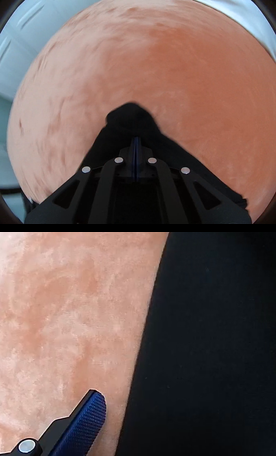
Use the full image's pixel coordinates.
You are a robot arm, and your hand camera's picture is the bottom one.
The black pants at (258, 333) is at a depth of 11.5 centimetres.
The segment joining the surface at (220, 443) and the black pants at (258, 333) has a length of 5.8 centimetres.
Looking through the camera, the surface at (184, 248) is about 13.5 centimetres away.
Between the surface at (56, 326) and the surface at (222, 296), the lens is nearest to the surface at (222, 296).
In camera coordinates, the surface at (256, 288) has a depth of 12.0 centimetres.
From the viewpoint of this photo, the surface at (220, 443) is 10.7 centimetres away.
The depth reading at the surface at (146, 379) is 12.5 centimetres.
